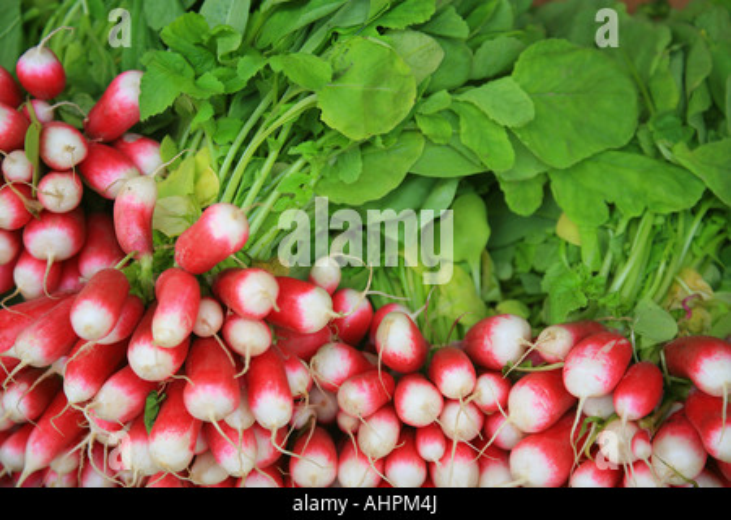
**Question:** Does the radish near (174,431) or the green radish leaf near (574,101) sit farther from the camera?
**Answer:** green radish leaf

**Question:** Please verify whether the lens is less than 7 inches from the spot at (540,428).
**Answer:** no

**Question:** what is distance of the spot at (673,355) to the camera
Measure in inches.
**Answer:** 16.9

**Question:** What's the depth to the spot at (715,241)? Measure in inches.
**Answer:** 18.7

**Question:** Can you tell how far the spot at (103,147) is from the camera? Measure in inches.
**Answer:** 17.6

